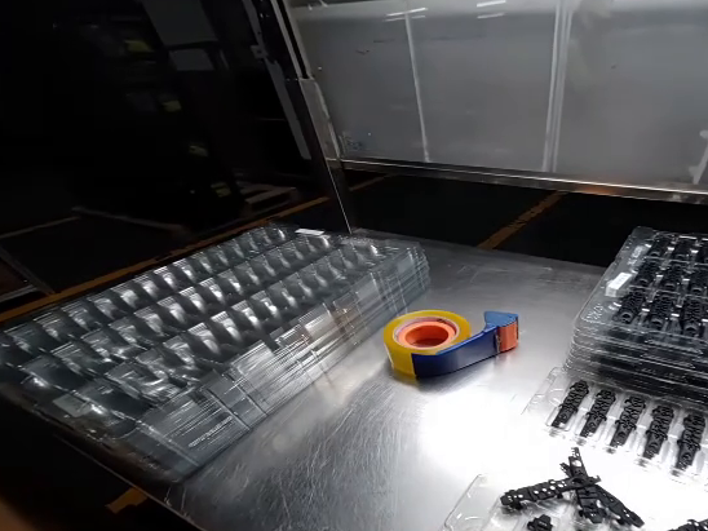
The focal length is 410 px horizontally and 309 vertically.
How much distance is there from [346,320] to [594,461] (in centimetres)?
36.2

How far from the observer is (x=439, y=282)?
70.1cm

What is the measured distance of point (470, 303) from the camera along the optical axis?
62.6 cm

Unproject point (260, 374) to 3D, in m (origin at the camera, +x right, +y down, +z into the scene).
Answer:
(-0.098, 0.154, 0.454)

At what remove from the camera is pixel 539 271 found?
0.67 meters

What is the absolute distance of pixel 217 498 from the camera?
382mm

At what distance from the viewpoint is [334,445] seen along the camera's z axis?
0.41 metres

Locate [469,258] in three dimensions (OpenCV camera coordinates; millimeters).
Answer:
(212, -22, 755)

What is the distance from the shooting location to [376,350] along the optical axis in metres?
0.59

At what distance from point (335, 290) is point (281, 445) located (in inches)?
9.88

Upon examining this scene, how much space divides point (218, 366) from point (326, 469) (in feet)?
0.57

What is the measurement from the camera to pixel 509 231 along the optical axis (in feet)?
7.58

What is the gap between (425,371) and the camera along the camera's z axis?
46.4cm

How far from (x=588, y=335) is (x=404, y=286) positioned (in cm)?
30.1

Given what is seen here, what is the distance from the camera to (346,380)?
549 millimetres

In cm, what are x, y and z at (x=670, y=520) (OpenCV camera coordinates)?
(24.5, 26.5, 22.7)
